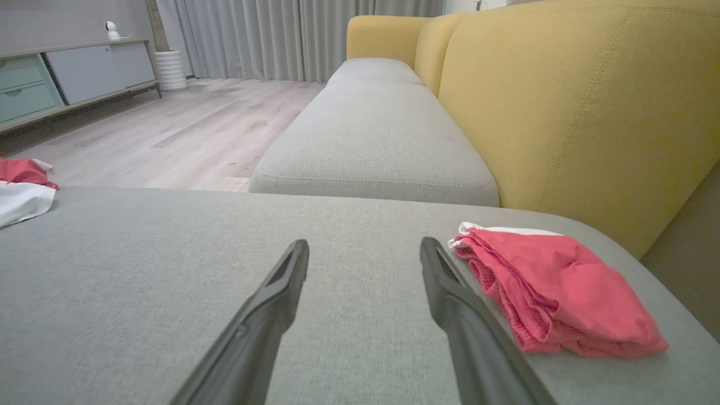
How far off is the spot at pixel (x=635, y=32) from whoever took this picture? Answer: 36.4 centimetres, roughly.
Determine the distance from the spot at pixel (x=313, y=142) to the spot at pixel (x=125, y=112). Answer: approx 240.7 centimetres
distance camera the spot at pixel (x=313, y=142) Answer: Somewhere near 66.2 centimetres.
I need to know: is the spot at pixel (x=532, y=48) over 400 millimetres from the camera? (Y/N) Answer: Y
